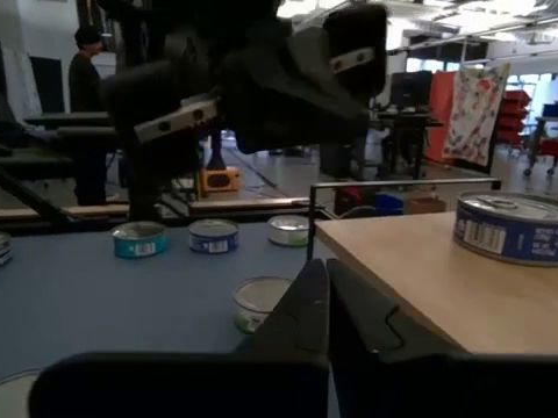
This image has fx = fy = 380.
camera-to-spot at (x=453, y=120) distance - 4.30 meters
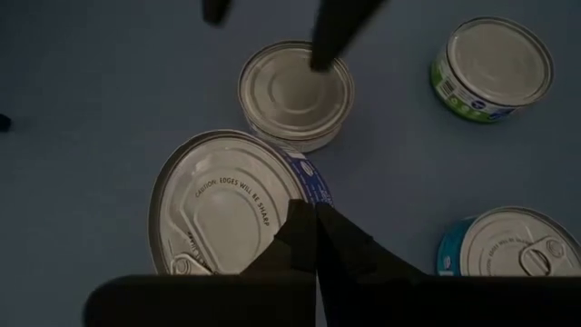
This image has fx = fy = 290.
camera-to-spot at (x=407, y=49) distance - 0.27 meters
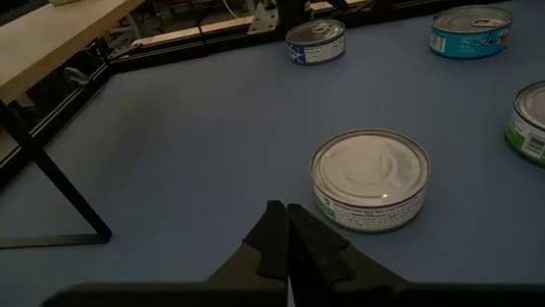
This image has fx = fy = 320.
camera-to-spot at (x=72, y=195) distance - 0.25 meters
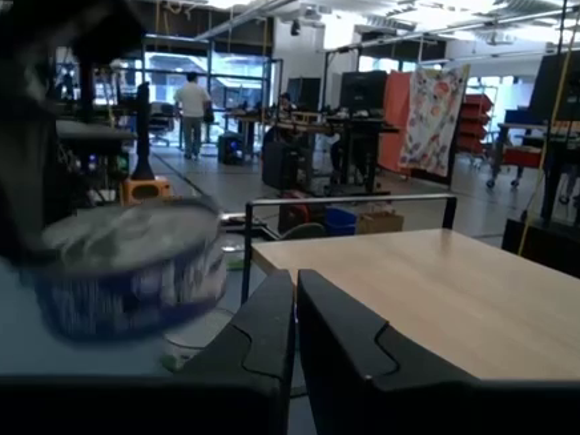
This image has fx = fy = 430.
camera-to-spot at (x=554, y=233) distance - 2.12 meters
